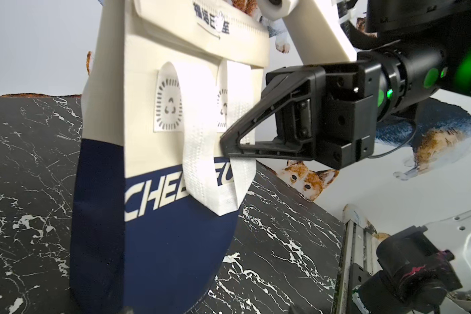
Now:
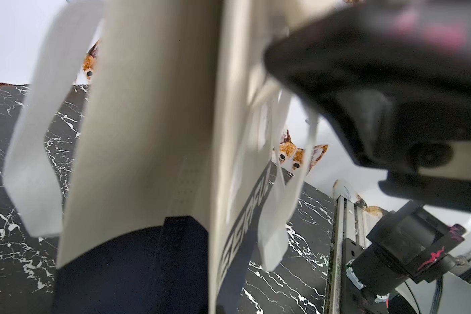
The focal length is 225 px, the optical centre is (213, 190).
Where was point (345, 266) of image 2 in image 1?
[351, 291]
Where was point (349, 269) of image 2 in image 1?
[355, 294]
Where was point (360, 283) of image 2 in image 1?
[365, 309]
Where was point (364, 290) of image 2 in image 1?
out of view
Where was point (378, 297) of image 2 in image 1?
out of view
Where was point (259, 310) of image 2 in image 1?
out of view
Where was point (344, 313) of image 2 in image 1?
out of view
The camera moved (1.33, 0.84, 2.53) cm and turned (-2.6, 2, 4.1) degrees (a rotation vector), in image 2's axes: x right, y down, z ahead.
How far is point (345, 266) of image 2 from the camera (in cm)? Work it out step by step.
Match in image 1: (351, 291)
Lens distortion: small, but non-square pixels can throw off triangulation
Estimated depth ≈ 39.3 cm
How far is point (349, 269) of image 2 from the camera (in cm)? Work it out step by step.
Match in image 1: (355, 294)
Lens distortion: small, but non-square pixels can throw off triangulation
Estimated depth ≈ 38.1 cm
